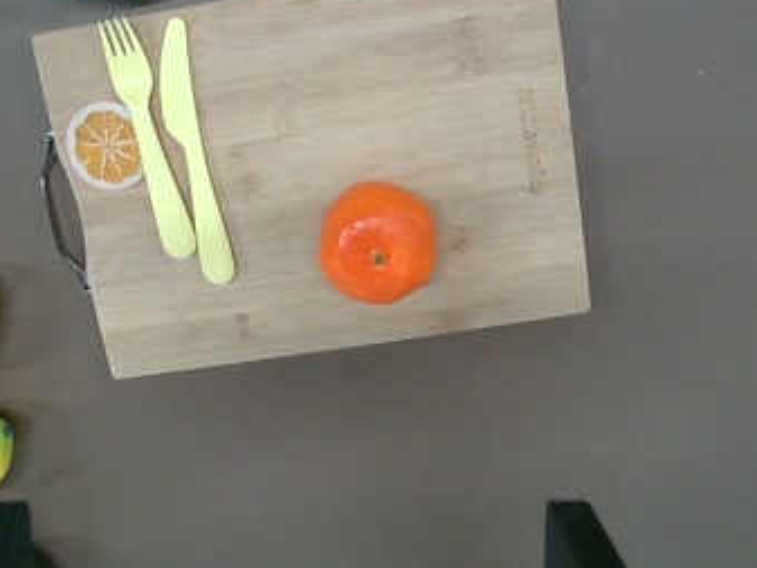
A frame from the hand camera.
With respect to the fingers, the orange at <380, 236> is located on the right.
